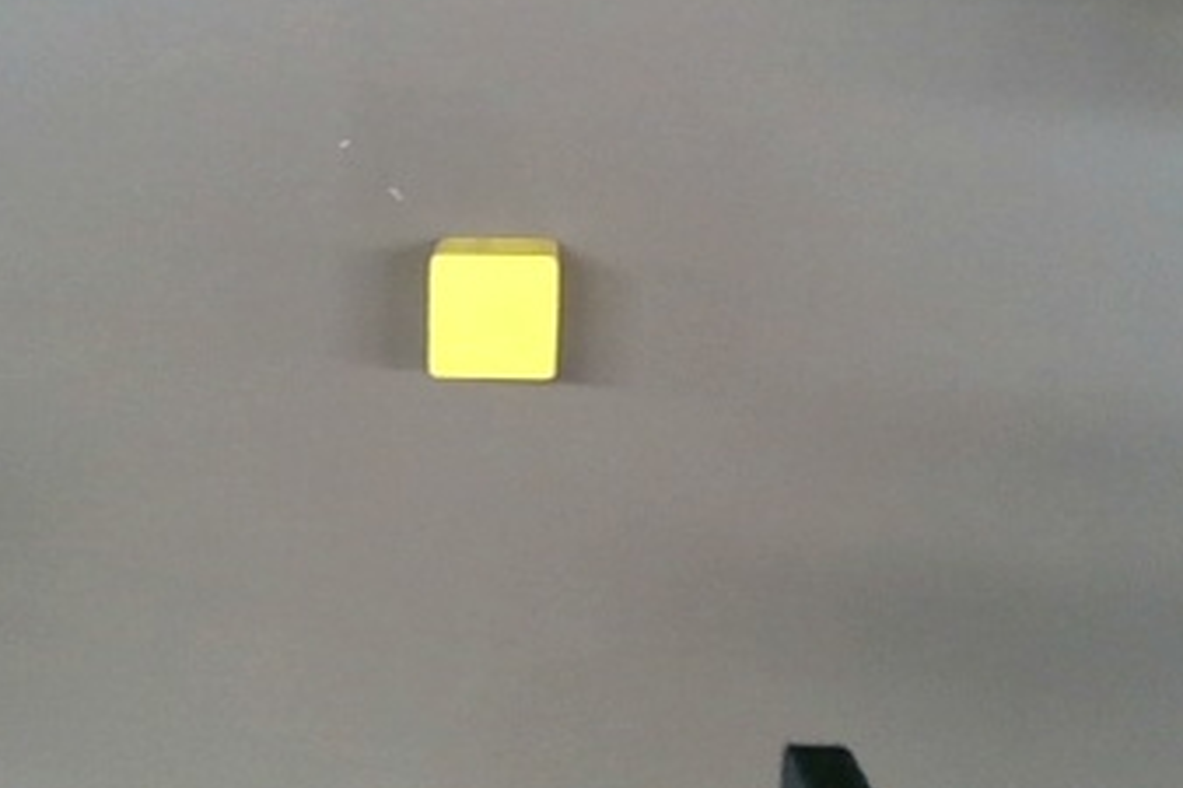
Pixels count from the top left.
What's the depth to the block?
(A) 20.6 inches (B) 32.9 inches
A
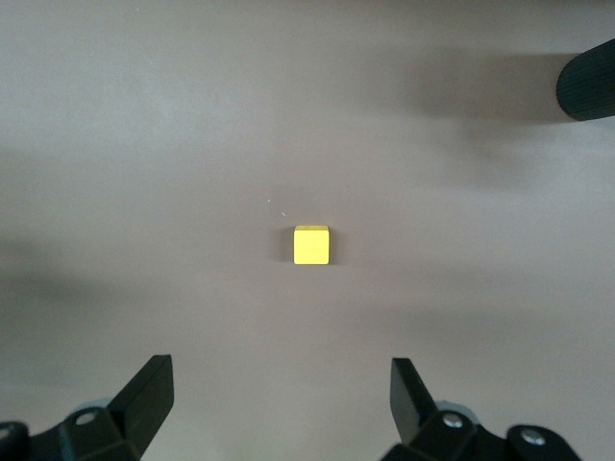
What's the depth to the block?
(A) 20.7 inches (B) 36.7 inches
A
